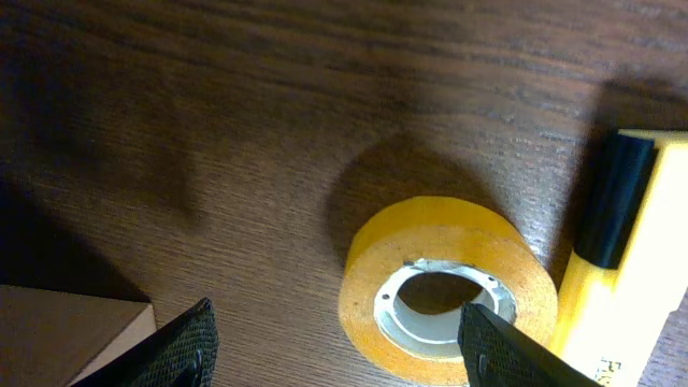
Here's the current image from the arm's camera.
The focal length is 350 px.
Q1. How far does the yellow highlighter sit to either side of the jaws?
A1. 7.2 centimetres to the right.

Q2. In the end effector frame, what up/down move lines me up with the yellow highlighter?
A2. 1.1 centimetres up.

